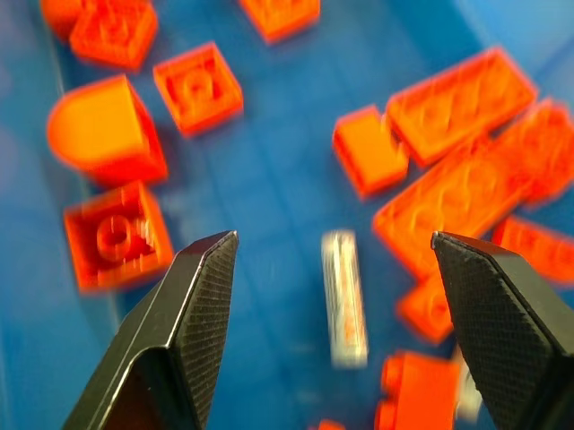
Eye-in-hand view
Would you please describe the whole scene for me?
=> Two dark, textured gripper fingers reach in from the bottom of the view over a blue surface that looks like the inside of a bin or tray. Bright orange toy bricks of various shapes are scattered on the left and right, and a narrow, whitish bar-shaped piece lies between the fingers. The picture is somewhat blurry.
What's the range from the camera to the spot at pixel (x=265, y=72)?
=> 18.1cm
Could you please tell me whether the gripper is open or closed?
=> The gripper is open, with a wide gap between its two fingers.
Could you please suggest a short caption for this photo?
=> Gripper above scattered toy bricks
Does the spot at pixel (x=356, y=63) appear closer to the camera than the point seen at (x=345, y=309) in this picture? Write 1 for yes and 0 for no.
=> 0
